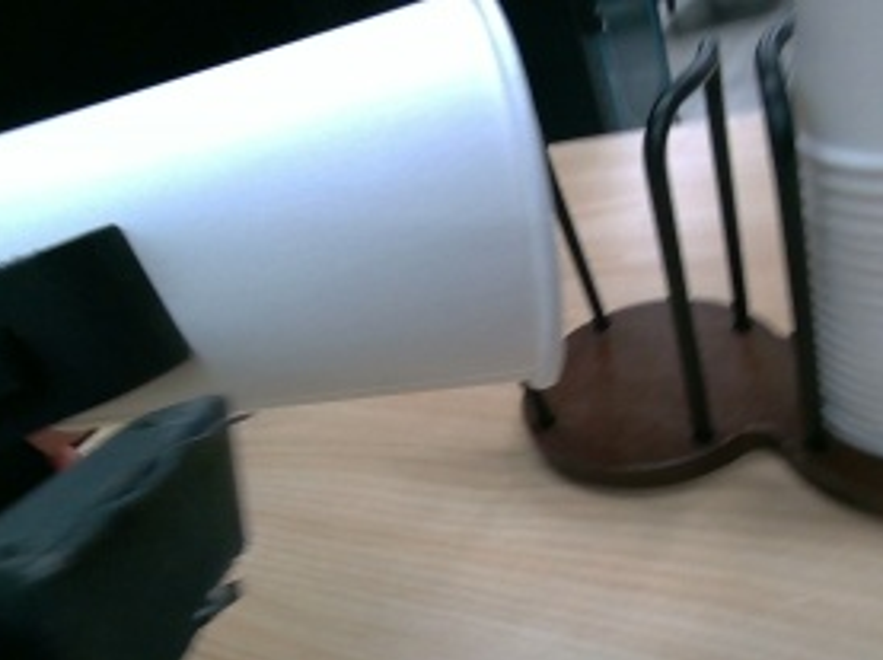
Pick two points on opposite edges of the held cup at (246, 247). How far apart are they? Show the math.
True size ~ 5.8 cm
Edge pixels: (233, 63), (258, 407)
Size in pixels = sqrt((258 - 233)**2 + (407 - 63)**2) = 345 px
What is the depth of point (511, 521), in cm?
26.4
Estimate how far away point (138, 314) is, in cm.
10.4
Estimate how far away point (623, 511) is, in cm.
24.9
